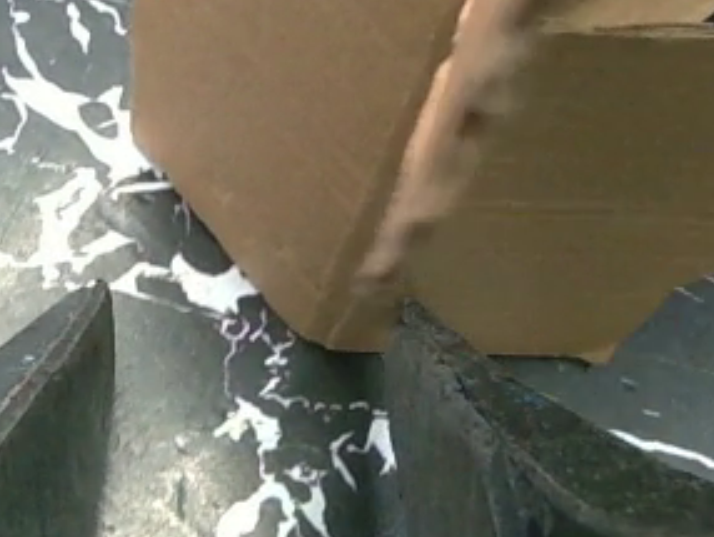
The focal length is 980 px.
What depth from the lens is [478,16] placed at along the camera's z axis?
0.09 meters

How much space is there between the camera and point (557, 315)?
0.511 feet

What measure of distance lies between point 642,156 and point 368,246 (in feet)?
0.12

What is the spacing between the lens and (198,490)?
0.15m

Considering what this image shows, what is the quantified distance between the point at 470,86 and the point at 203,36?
47 millimetres

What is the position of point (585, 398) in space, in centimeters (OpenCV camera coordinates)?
(3.8, 2.2, 17.2)

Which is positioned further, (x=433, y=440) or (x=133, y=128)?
(x=133, y=128)

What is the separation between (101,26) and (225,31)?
7.3cm

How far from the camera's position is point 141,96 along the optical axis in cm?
15.6

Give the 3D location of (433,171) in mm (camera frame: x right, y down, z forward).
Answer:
(8, -11, 113)

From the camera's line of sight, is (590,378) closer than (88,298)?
No

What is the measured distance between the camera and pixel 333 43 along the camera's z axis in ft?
0.36

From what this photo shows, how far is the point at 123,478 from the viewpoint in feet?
0.49

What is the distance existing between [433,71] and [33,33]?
0.11m

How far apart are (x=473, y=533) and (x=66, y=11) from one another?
5.49 inches

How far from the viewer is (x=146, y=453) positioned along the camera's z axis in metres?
0.15

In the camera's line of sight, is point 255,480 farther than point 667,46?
Yes

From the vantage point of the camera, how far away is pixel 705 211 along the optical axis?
0.13 metres

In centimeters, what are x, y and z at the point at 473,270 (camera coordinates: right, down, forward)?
(1.6, 0.0, 13.9)

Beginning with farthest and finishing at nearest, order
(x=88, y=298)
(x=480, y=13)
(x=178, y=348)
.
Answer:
(x=178, y=348) > (x=88, y=298) > (x=480, y=13)

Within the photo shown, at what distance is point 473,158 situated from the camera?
0.11 meters

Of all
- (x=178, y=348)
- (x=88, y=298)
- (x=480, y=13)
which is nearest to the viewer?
(x=480, y=13)

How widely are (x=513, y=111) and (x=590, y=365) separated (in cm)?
8.2
